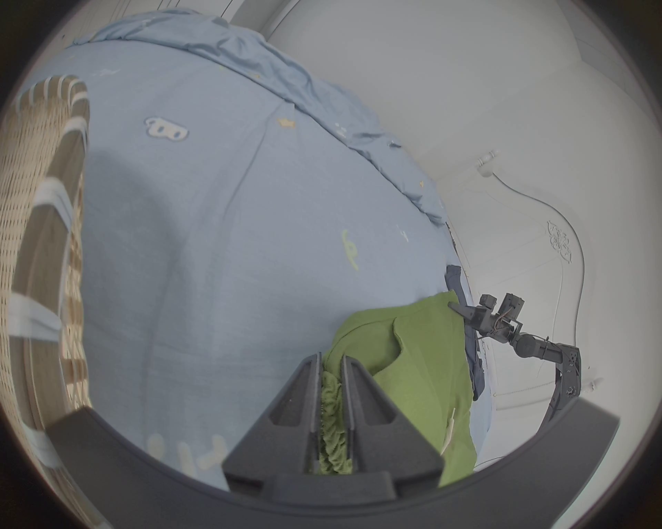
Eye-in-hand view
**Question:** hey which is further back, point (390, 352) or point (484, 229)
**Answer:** Point (484, 229).

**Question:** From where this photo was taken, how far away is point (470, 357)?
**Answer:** 40.0 cm.

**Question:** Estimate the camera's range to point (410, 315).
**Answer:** 21.6 cm.

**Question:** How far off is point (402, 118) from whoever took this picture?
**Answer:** 110.8 cm.

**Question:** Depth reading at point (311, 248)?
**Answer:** 17.3 cm.

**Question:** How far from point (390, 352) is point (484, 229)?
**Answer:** 107.1 cm.

